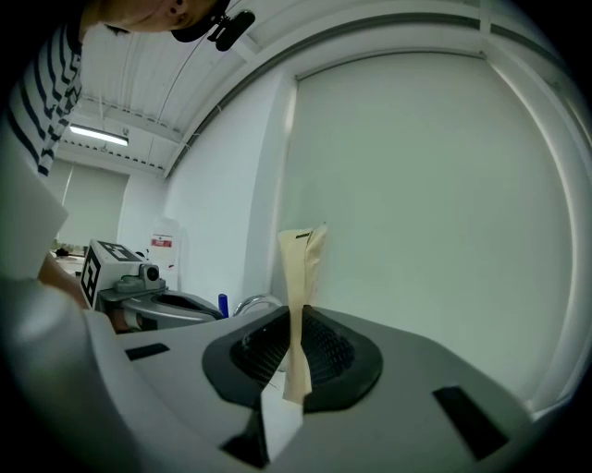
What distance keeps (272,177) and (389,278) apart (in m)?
0.663

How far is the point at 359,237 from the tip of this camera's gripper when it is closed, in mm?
429

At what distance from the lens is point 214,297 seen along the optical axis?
2.154 feet

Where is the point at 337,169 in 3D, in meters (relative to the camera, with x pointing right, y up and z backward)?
(0.165, 0.288, -0.547)

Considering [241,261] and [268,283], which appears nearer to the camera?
[241,261]

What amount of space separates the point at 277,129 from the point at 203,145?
120.9cm

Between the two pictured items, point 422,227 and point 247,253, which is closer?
point 422,227

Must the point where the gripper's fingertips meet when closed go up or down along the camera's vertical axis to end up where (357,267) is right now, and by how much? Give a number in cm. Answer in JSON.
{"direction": "down", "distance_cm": 5.2}

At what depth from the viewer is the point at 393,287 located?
38.8cm

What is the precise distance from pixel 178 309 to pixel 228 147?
1.031 meters

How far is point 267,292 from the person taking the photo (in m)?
0.644

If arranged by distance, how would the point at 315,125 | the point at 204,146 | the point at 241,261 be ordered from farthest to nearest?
the point at 204,146 → the point at 315,125 → the point at 241,261

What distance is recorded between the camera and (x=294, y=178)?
0.662 m

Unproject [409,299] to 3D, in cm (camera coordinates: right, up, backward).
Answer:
(35.3, -19.9, -35.4)

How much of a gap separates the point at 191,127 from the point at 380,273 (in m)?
2.557

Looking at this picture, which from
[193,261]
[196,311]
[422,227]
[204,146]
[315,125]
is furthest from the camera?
[204,146]

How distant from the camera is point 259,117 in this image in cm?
65.1

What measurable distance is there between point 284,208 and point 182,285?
3.784 ft

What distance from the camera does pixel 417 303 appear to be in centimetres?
33.8

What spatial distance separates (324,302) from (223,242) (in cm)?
54.0

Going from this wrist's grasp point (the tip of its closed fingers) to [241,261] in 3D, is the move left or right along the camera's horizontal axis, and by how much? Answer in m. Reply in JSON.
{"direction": "left", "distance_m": 0.224}

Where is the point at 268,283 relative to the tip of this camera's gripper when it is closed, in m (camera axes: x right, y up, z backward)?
(-0.136, -0.169, -0.543)

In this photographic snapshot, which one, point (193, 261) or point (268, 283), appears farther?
point (193, 261)

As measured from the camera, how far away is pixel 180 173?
174.0 centimetres

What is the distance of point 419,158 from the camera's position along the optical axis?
1.230 feet

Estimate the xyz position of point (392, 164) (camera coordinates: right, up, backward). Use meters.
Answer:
(0.351, 0.270, -0.428)

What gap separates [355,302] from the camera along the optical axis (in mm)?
443
